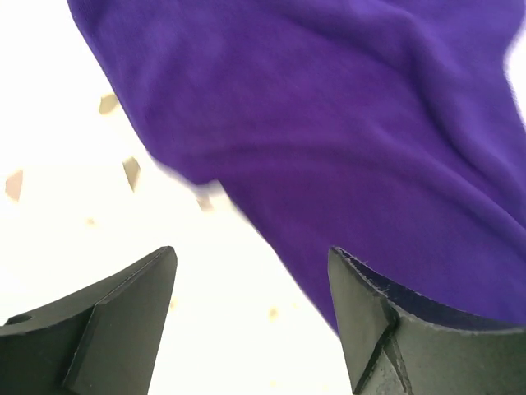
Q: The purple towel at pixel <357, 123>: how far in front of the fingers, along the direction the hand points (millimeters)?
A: That'd be 110 millimeters.
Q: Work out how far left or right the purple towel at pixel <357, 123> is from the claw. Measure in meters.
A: 0.07 meters to the right, more or less.
